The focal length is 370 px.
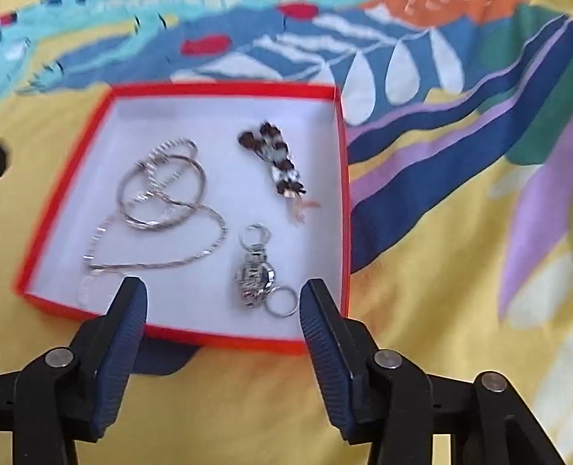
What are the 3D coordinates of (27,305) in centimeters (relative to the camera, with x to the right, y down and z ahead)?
(-18.2, 5.8, 21.9)

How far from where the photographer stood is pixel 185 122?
31.7 cm

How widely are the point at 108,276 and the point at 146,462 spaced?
13.1cm

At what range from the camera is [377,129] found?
30.3cm

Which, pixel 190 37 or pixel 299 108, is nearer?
pixel 299 108

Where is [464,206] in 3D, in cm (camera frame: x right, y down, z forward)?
(13.1, -1.6, 25.2)

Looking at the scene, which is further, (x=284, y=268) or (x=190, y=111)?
(x=190, y=111)

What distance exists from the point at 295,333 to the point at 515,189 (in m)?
0.202

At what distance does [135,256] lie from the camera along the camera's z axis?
9.75 inches

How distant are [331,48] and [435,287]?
289 mm

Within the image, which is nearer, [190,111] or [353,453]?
[353,453]

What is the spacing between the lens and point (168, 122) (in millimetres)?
318

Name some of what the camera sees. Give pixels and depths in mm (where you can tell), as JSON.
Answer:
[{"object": "silver chain", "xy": [154, 248]}, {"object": "silver bangles", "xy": [162, 186]}, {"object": "red box", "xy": [341, 203], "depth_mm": 246}, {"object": "yellow bedspread", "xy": [472, 329], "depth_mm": 196}]

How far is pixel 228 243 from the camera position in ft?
0.835

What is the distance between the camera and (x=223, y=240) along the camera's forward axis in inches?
10.07

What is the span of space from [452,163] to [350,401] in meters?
0.242

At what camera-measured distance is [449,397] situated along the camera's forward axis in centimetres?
7.6

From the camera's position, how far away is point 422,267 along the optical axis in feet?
0.748
